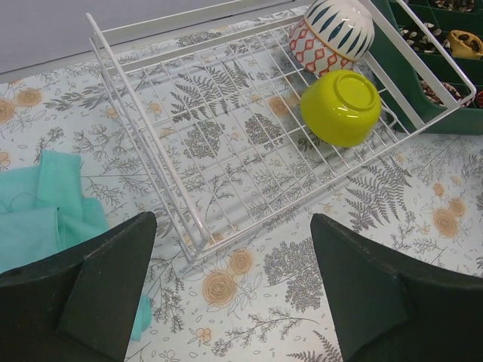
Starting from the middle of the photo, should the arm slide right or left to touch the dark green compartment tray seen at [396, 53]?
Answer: Right
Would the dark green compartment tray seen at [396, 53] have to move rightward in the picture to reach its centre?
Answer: No
